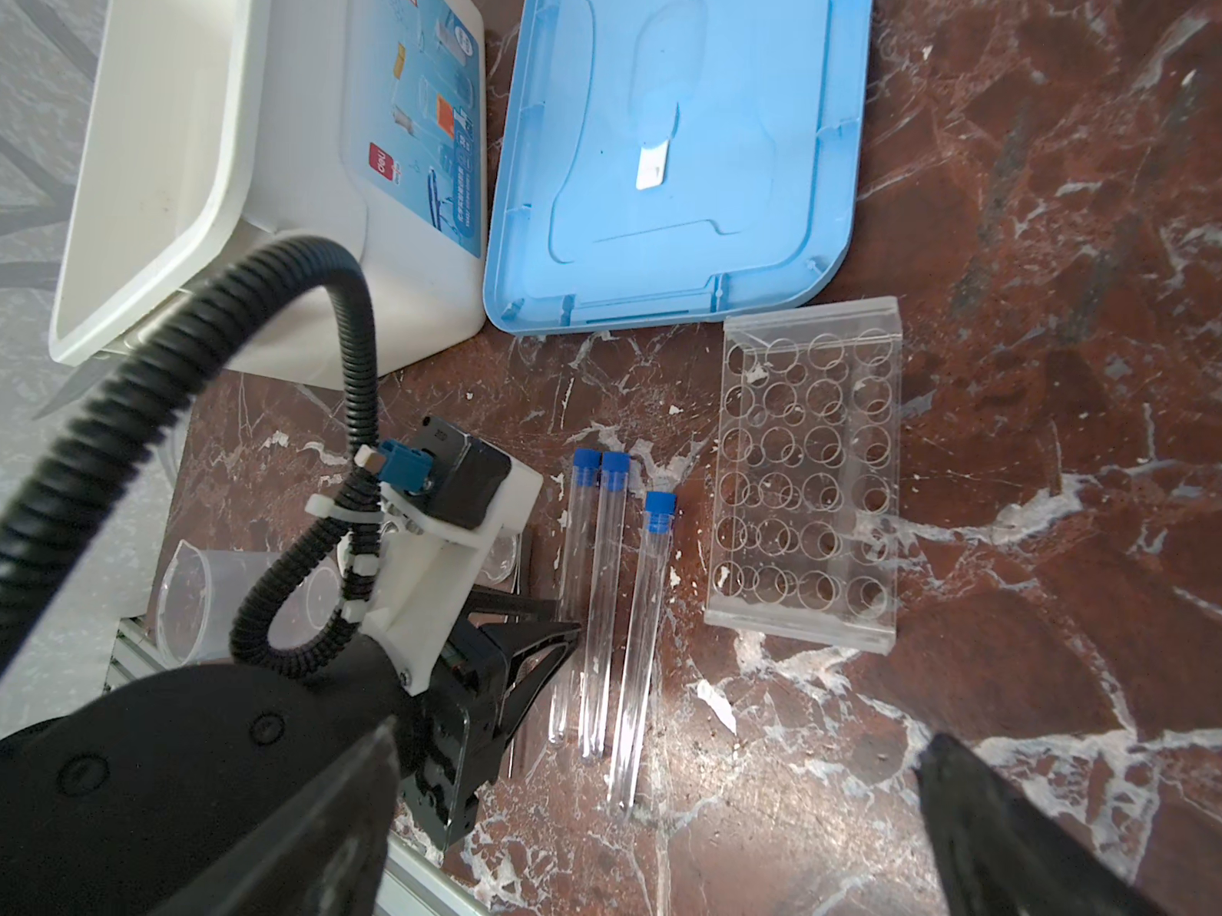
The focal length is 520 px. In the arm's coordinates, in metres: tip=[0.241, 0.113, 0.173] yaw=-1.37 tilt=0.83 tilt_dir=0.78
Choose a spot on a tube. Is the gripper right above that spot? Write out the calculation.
Tube: pixel (647, 603)
Going straight down, the gripper lands at: (823, 649)
Error right in the image: about -0.097 m
Error up in the image: about 0.014 m
Image right, in the arm's axes = (cos(yaw), sin(yaw)) = (cos(-1.37), sin(-1.37)) = (0.199, -0.980)
Image up, in the arm's axes = (-sin(yaw), cos(yaw)) = (0.980, 0.199)
Move = error right * image right + error up * image up = -0.097 * (0.199, -0.980) + 0.014 * (0.980, 0.199) = (-0.006, 0.098) m
Goal = tip + move = (0.241, 0.113) + (-0.006, 0.098) = (0.235, 0.211) m
Distance to move = sqrt((-0.006)^2 + 0.098^2) = 0.098 m
Lined up (within 0.02 m)? 0.098 >= 0.02, so no
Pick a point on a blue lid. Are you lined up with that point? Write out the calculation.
Blue lid: pixel (673, 210)
Going straight down, the gripper lands at: (823, 649)
Error right in the image: about -0.074 m
Error up in the image: about 0.227 m
Image right, in the arm's axes = (cos(yaw), sin(yaw)) = (cos(-1.37), sin(-1.37)) = (0.199, -0.980)
Image up, in the arm's axes = (-sin(yaw), cos(yaw)) = (0.980, 0.199)
Move = error right * image right + error up * image up = -0.074 * (0.199, -0.980) + 0.227 * (0.980, 0.199) = (0.208, 0.118) m
Goal = tip + move = (0.241, 0.113) + (0.208, 0.118) = (0.449, 0.231) m
Distance to move = sqrt(0.208^2 + 0.118^2) = 0.239 m
Lined up (within 0.02 m)? 0.239 >= 0.02, so no
